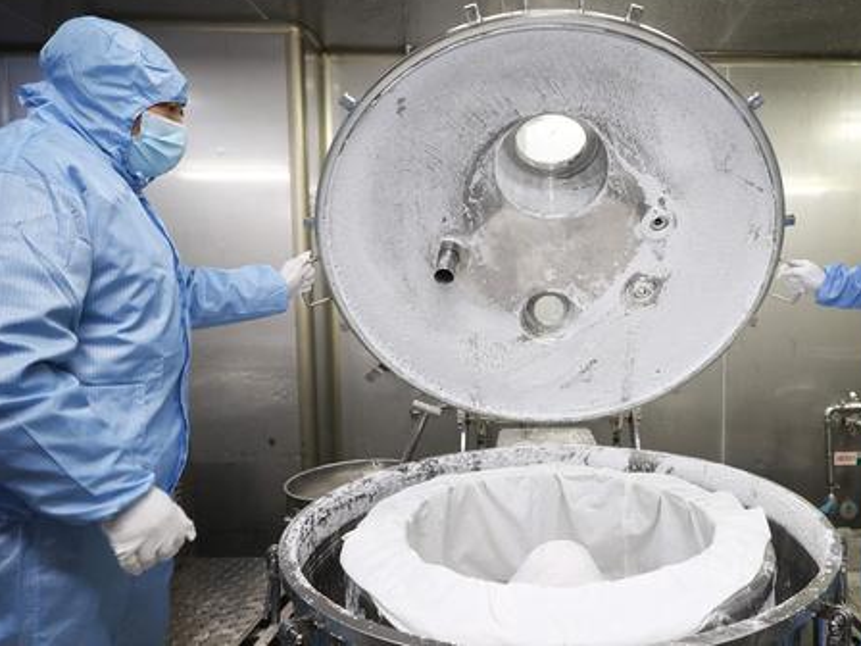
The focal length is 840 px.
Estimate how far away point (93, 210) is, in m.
1.58
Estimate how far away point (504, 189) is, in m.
1.77
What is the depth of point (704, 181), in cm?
168.3
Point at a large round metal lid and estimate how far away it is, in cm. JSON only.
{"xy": [550, 218], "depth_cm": 176.7}
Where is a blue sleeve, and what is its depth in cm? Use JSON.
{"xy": [16, 345], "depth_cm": 137.8}
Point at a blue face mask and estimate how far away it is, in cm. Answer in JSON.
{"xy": [154, 149], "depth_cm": 180.4}
